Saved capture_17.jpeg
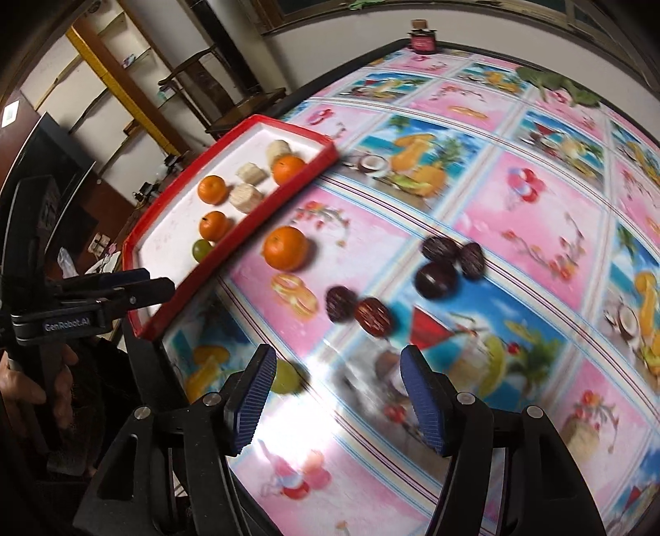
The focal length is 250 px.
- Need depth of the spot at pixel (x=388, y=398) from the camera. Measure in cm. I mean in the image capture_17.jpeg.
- 14.8 centimeters.
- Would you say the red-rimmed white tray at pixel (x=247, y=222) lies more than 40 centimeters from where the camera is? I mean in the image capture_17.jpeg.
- Nope.
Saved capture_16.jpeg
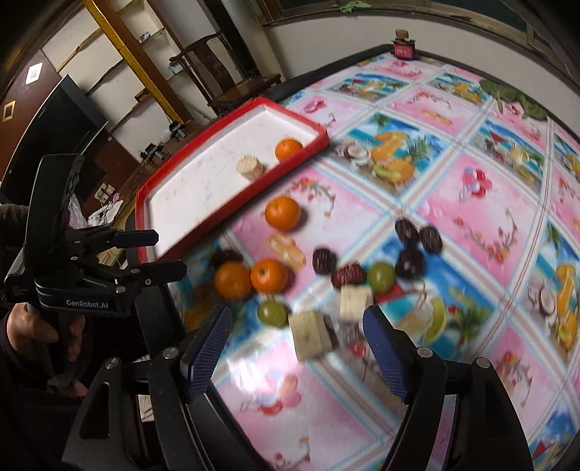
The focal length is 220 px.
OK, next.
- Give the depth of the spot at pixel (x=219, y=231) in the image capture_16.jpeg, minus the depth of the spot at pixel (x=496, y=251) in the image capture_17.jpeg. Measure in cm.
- 10.4 centimeters.
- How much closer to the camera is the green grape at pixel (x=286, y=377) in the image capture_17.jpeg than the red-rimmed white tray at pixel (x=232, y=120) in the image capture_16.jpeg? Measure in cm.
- 19.6 centimeters.
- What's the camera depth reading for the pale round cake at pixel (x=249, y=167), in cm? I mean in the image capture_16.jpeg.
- 26.7 centimeters.
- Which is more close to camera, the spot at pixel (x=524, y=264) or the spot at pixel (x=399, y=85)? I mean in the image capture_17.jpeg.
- The spot at pixel (x=524, y=264).
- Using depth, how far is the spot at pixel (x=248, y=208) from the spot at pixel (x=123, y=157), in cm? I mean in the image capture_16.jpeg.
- 206.1 centimeters.
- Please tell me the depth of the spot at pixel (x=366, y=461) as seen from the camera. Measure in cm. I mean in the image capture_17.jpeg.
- 13.3 centimeters.
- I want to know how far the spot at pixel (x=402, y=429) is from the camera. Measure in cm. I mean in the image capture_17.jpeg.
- 13.7 centimeters.
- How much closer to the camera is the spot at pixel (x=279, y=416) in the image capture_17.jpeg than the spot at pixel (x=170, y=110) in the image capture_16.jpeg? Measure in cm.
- 128.1 centimeters.
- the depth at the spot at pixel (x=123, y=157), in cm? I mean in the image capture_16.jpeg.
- 143.9 centimeters.
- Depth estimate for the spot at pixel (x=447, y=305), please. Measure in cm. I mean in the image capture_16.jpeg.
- 15.3 centimeters.
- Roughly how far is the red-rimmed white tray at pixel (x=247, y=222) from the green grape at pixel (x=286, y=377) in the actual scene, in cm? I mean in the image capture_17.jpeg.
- 14.4 centimeters.
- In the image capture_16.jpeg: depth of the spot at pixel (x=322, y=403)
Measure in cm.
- 15.0 centimeters.
